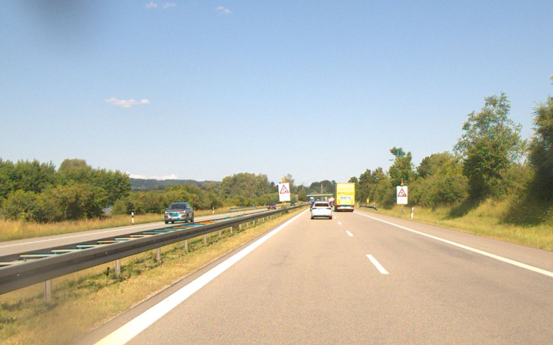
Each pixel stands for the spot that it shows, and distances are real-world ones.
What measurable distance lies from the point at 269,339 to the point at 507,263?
1177 centimetres

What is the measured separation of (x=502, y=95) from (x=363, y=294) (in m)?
46.9

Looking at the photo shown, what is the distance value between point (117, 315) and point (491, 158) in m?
48.9

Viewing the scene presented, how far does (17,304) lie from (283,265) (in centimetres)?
761

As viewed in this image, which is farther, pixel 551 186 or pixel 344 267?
pixel 551 186

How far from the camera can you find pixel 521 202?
45711mm

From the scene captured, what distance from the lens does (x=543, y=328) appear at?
9.18 metres

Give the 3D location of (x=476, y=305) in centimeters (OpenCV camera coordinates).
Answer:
(295, 187, 1113)

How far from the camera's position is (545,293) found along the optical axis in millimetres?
12566

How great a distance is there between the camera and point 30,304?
11270 millimetres

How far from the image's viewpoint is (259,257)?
20513 millimetres

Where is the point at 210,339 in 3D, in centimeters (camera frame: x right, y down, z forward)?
(-73, 177, 858)

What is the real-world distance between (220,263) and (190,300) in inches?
264

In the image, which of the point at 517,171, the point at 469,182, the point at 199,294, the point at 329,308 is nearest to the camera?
the point at 329,308

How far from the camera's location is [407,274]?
52.5 feet

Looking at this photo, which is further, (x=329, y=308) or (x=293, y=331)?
(x=329, y=308)

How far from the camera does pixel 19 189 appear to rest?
74252mm

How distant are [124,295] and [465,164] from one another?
5190 centimetres

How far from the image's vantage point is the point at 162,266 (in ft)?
57.6

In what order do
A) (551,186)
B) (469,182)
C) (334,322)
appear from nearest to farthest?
(334,322)
(551,186)
(469,182)

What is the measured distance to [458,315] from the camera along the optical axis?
33.3ft

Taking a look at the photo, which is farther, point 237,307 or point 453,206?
point 453,206

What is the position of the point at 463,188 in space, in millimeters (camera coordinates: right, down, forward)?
(16589, 1309, 67619)
